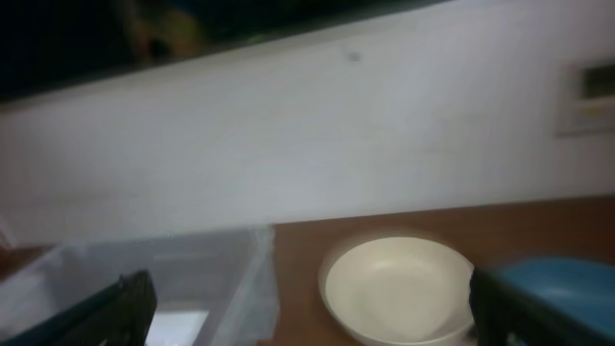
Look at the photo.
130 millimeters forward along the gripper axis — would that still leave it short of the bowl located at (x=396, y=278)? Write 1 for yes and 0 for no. 1
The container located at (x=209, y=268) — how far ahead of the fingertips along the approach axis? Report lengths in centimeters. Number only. 30.8
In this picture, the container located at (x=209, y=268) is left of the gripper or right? left
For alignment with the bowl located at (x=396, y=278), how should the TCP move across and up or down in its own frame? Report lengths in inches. right by 5.4 and down by 10.7
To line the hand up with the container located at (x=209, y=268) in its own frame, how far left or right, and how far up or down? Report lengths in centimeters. left by 15.1 and down by 27.0
